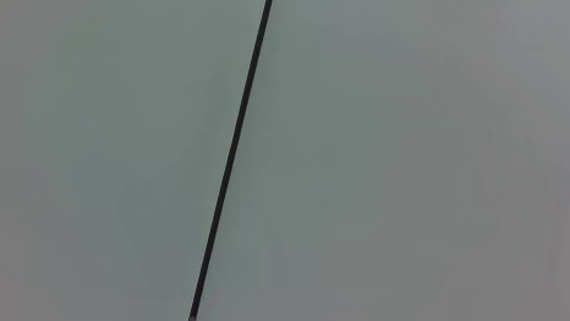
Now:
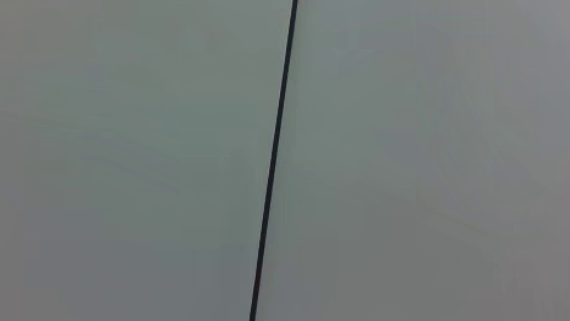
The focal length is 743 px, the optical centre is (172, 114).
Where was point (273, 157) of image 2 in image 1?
[265, 0]
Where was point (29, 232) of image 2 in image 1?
out of view
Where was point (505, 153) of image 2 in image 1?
[543, 19]
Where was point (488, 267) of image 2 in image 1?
[505, 151]
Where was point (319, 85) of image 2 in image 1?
out of view
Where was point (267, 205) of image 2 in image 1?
[252, 56]
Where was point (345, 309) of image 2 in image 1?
[331, 185]
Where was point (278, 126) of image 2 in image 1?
out of view
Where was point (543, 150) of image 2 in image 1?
out of view
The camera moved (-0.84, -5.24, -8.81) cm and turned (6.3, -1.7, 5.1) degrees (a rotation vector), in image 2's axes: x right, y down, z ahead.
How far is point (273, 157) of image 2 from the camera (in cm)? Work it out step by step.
In image 1: (265, 0)
Lens distortion: small
With the camera's turn undone = (265, 0) rotated by (-6.3, 1.7, -5.1) degrees = (279, 73)
Shift in y = 73 - 157 = -84 px
Pixels from centre = 73 - 114 = -41 px
Depth = (focal length · move down - pixels from centre · move ahead) / shift = (743 · (-5.24) - (-41) · (-8.81)) / (-84) = (-3893.32 - 361.21) / (-84) = -4254.53 / (-84) = 50.6 cm
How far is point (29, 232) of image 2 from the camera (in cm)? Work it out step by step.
In image 1: out of view, so can't triangulate
Depth by eye ≈ 48.1 cm
